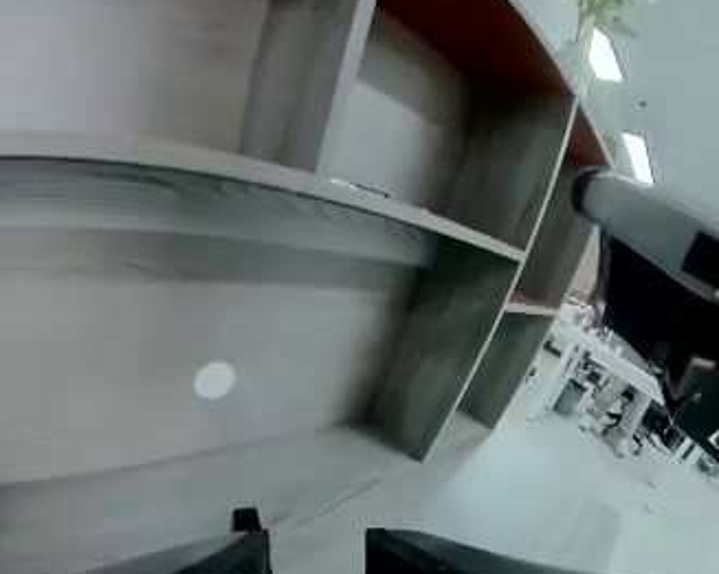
- How far apart are the spot at pixel x=115, y=487 and the spot at pixel x=366, y=86 in real space, point to point? Reply in plain English.
- The actual distance between the spot at pixel x=115, y=487 and the spot at pixel x=366, y=86 is close to 51.0 centimetres.
- Could you estimate how far the spot at pixel x=185, y=414 is from the camera? Reply in plain English.
- The z-distance from the camera to the spot at pixel x=185, y=414 is 34.0 centimetres.
- how far away is the spot at pixel x=256, y=434 from the camera in this shot
Reply in plain English.
- The range from the camera to the spot at pixel x=256, y=434 is 42.1 centimetres.
- Give the 3D distance separating the spot at pixel x=256, y=434 and the spot at pixel x=601, y=190. Reply in plain English.
- The estimated distance from the spot at pixel x=601, y=190 to the spot at pixel x=256, y=434 is 45.6 centimetres.
- how far is it the spot at pixel x=47, y=341 to the spot at pixel x=185, y=414
Reply in plain English.
- The segment joining the spot at pixel x=47, y=341 and the spot at pixel x=185, y=414 has a length of 17.9 centimetres.
